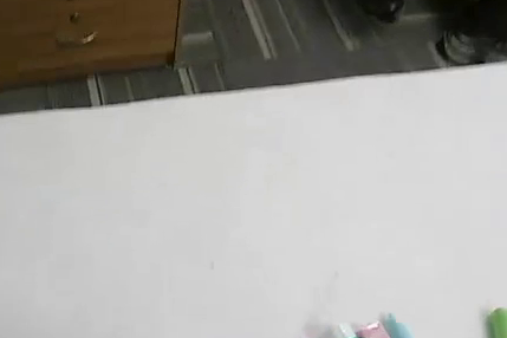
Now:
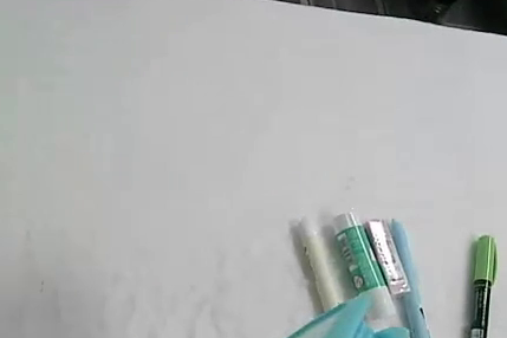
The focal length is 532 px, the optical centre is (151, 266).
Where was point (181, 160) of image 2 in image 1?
[140, 307]
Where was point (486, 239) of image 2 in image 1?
[501, 313]
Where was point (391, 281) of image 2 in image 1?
out of view
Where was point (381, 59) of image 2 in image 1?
[334, 133]
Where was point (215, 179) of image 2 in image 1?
[182, 319]
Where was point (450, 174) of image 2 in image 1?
[441, 245]
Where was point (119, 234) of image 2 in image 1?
out of view
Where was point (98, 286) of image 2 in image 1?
out of view
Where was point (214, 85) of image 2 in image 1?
[161, 211]
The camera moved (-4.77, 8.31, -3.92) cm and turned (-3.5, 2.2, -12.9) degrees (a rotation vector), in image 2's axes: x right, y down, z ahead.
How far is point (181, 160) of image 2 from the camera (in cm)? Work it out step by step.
Match in image 1: (140, 307)
Lens distortion: small
Without the rotation = (140, 307) rotated by (3.5, -2.2, 12.9) degrees = (115, 269)
Disparity in y = 269 - 160 = 109 px
Pixels from centre = 269 - 266 = 3 px
Depth = (focal length * move down - pixels from centre * move ahead) / disparity = (532 * 8.31 - 3 * (-3.92)) / 109 = (4420.92 - (-11.76)) / 109 = 4432.68 / 109 = 40.7 cm
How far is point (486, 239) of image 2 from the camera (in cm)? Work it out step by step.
Match in image 1: (501, 313)
Lens distortion: small
Without the rotation = (501, 313) rotated by (3.5, -2.2, 12.9) degrees = (455, 352)
Disparity in y = 352 - 239 = 113 px
Pixels from centre = 352 - 266 = 86 px
Depth = (focal length * move down - pixels from centre * move ahead) / disparity = (532 * 8.31 - 86 * (-3.92)) / 113 = (4420.92 - (-337.12)) / 113 = 4758.04 / 113 = 42.1 cm
